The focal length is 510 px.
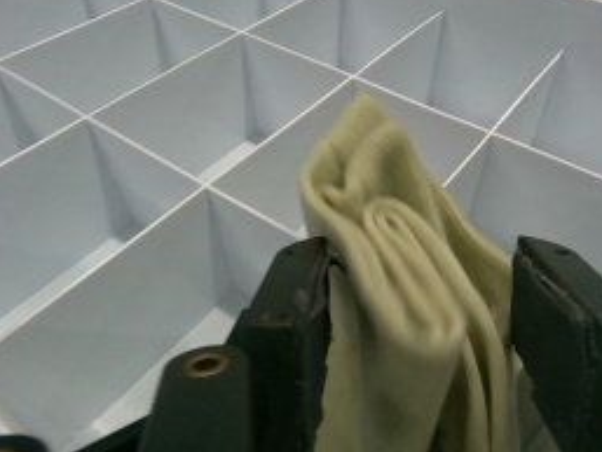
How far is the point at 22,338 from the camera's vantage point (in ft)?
0.454

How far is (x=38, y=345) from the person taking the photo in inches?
5.64

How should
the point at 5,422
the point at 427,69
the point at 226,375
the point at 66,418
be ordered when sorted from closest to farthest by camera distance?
the point at 226,375, the point at 5,422, the point at 66,418, the point at 427,69

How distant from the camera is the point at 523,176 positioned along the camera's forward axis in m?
0.176

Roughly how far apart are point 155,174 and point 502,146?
0.398 feet

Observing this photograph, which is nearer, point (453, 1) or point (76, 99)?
point (453, 1)

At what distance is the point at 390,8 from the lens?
0.258m

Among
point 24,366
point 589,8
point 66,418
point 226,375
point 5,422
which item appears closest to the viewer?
point 226,375

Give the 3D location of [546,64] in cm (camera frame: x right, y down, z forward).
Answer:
(11.0, -7.3, 21.7)

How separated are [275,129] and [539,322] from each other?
0.637 ft

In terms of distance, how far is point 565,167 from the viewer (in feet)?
0.532

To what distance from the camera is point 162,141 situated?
0.228m

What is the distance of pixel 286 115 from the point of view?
245 millimetres

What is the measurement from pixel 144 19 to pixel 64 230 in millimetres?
119

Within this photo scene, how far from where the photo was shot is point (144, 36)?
27.1 cm

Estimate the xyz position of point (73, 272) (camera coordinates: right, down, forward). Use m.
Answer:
(-0.089, 0.019, 0.218)

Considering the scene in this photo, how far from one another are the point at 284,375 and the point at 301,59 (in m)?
0.173

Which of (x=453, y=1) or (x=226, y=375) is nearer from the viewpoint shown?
(x=226, y=375)

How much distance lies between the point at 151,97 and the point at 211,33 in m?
0.058

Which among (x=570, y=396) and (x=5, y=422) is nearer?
(x=570, y=396)

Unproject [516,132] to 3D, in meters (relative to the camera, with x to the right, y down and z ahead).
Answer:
(0.091, -0.040, 0.205)

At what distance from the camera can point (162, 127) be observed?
224 millimetres

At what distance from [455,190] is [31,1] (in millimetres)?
243
